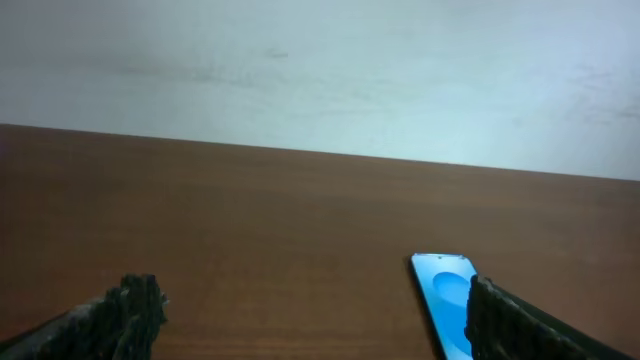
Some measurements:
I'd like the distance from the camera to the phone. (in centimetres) 37.0cm
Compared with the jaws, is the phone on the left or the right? Right
